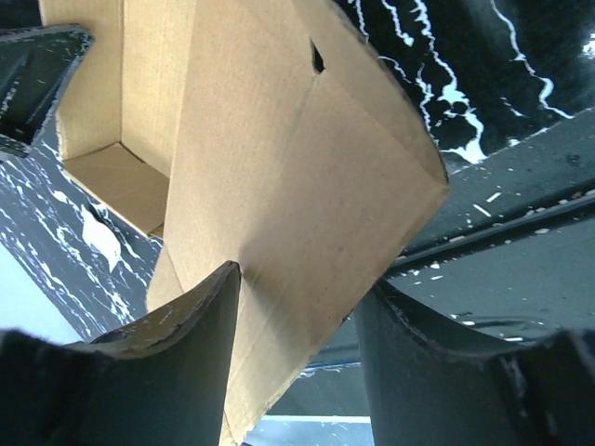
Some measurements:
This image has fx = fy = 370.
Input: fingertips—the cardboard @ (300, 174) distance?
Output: About 4.4 cm.
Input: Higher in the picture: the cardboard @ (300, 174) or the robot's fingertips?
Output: The cardboard @ (300, 174).
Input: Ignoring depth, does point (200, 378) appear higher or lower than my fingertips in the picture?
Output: Lower.
